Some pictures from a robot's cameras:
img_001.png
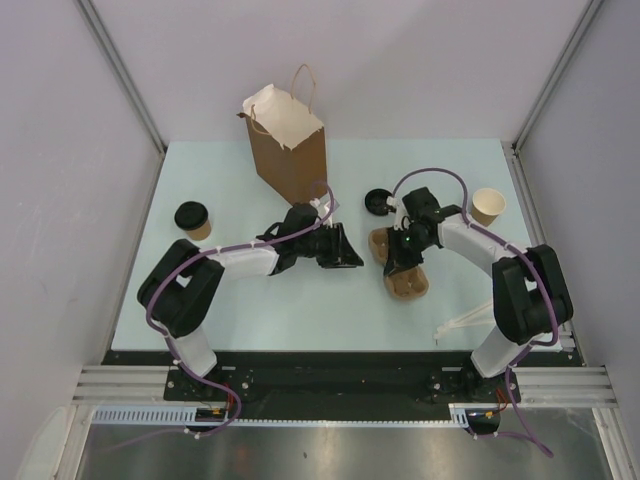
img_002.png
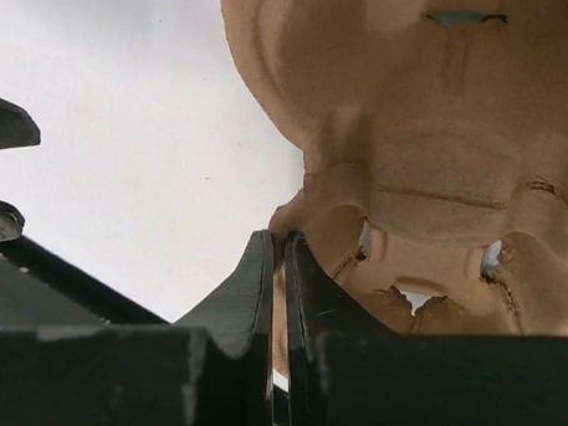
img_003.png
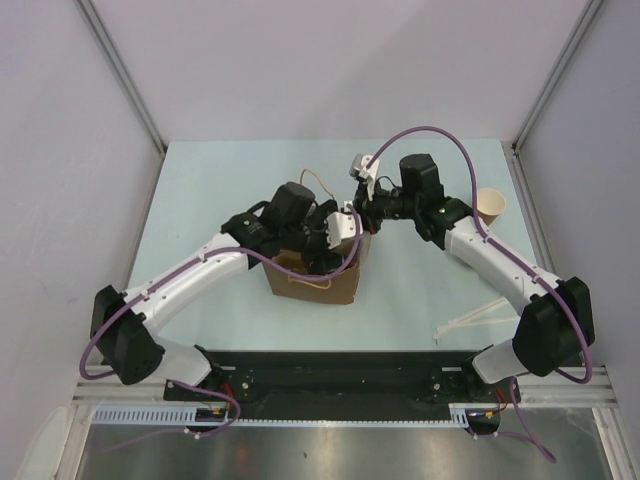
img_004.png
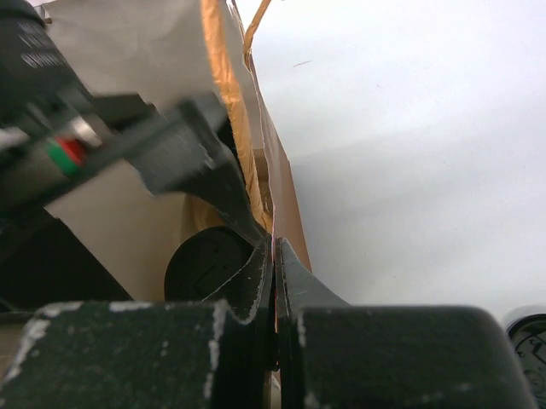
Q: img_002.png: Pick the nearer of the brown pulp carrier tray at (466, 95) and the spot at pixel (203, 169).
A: The brown pulp carrier tray at (466, 95).
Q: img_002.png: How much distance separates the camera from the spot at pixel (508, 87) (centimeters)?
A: Roughly 11.3 centimetres.
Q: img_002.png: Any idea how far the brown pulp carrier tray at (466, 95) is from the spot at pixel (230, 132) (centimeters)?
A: Roughly 10.8 centimetres.
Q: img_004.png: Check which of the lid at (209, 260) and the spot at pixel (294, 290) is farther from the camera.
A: The lid at (209, 260).
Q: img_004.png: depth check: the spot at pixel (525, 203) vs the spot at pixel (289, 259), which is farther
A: The spot at pixel (525, 203).
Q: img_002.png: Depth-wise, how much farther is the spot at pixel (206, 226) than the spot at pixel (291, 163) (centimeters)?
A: Roughly 4.7 centimetres.
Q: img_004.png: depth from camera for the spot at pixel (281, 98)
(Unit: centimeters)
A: Roughly 46.9 centimetres.
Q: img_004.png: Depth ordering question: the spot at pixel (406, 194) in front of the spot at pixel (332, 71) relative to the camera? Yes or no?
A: Yes.
